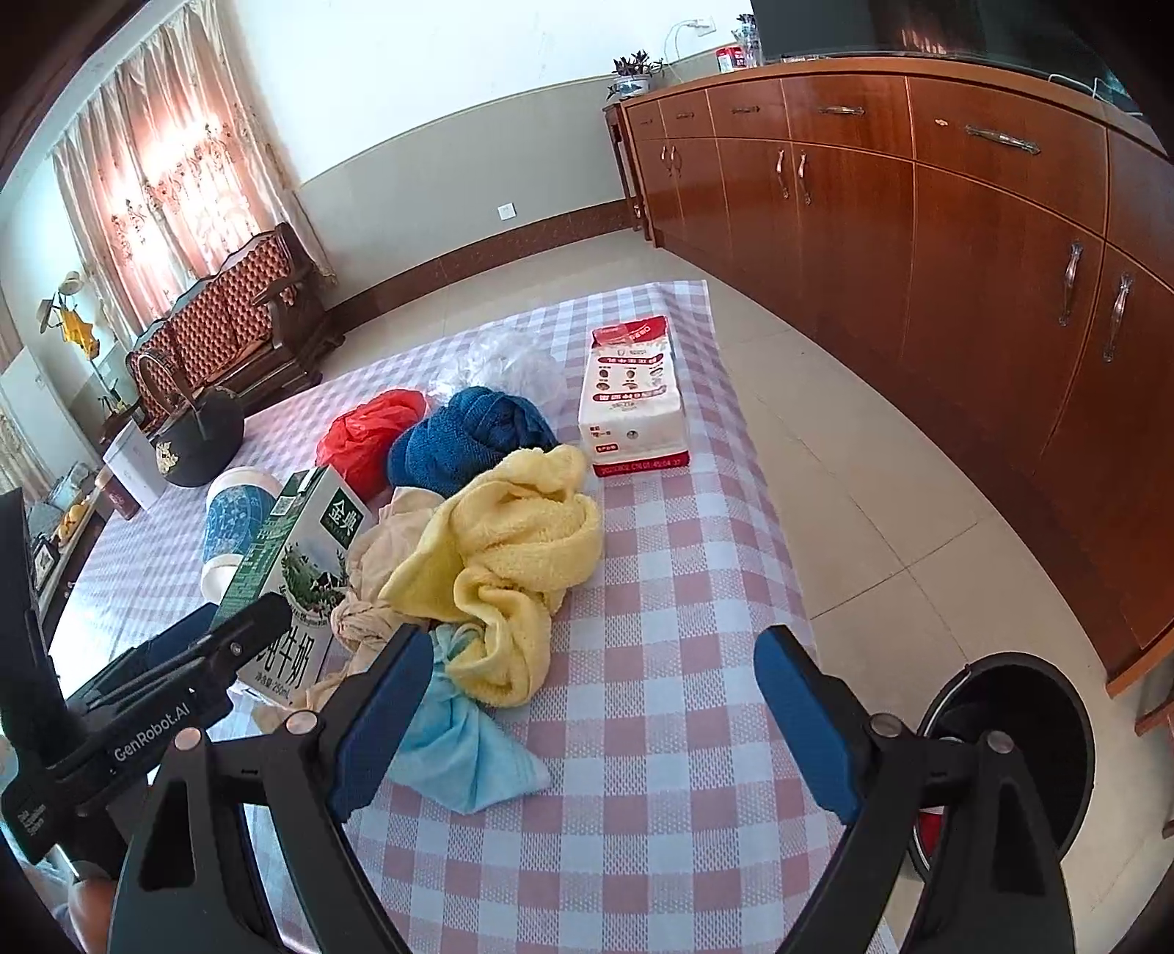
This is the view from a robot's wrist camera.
For which would a laser rangefinder at the camera measure a longer light flight time: the red-and-white tissue pack or the light blue face mask?
(a) the red-and-white tissue pack (b) the light blue face mask

a

Would it be correct to say the red-and-white tissue pack sits farther from the lens than the light blue face mask?
(a) yes (b) no

a

If the screen darkens row by row starting at the top, which of the light blue face mask or the red-and-white tissue pack goes dark first?
(a) the light blue face mask (b) the red-and-white tissue pack

b

